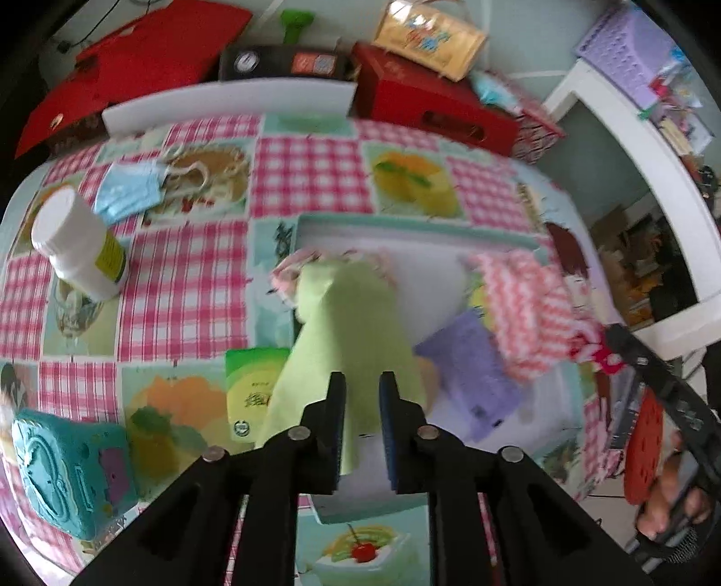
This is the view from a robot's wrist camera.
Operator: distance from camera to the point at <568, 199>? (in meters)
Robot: 0.426m
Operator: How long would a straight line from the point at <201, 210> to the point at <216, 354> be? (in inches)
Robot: 5.5in
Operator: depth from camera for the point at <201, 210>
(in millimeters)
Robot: 221mm
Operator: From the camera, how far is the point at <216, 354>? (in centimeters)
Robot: 18.8cm
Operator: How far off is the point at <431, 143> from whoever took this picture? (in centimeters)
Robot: 33.7cm
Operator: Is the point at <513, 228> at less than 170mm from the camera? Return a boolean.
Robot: false
